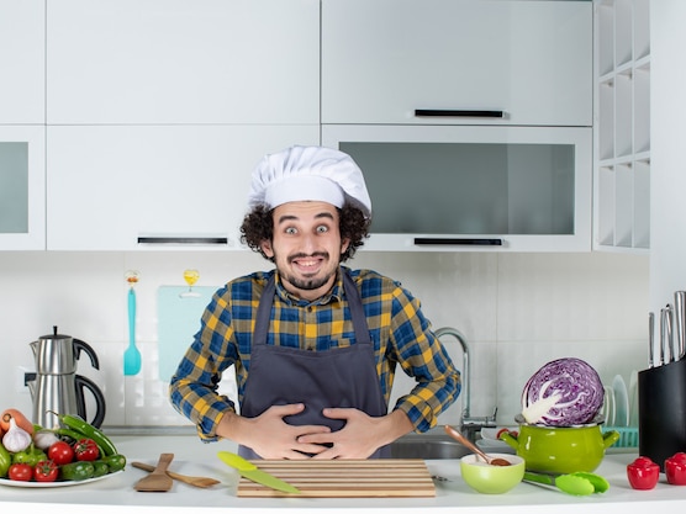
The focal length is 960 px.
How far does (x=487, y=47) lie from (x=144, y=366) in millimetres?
1379

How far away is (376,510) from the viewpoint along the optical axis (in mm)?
1449

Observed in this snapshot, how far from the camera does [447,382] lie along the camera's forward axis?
6.50ft

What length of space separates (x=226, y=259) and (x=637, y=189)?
1.22 metres

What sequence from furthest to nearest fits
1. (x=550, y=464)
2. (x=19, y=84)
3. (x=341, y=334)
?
(x=19, y=84), (x=341, y=334), (x=550, y=464)

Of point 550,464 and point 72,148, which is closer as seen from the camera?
point 550,464

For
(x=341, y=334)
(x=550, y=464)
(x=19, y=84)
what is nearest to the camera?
(x=550, y=464)

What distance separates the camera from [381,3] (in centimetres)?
258

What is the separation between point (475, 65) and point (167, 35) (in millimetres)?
826

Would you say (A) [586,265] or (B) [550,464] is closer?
(B) [550,464]

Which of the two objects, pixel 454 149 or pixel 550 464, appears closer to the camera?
pixel 550 464

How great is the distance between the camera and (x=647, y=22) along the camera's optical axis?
2347 mm

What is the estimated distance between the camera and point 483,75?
2.60m

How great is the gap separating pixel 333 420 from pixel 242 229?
0.47 metres

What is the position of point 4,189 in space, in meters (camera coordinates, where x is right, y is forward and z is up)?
(-0.90, 2.56, 0.18)

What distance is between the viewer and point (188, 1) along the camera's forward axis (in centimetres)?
254

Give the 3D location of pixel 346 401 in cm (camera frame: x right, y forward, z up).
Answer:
(1, 200, -30)

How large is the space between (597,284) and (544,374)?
1406 mm

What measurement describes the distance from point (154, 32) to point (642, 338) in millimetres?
1747

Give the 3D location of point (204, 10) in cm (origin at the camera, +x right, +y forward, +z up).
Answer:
(-37, 254, 65)

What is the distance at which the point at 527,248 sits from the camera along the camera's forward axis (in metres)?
2.63

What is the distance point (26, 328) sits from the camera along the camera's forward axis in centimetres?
292

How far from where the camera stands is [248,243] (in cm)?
212
